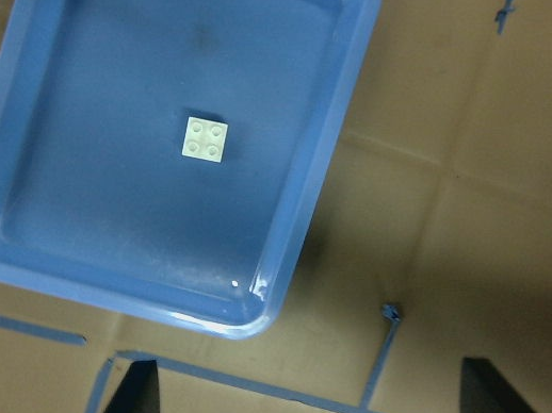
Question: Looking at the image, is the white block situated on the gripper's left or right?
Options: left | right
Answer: left

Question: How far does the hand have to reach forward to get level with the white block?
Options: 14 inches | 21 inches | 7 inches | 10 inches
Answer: 10 inches

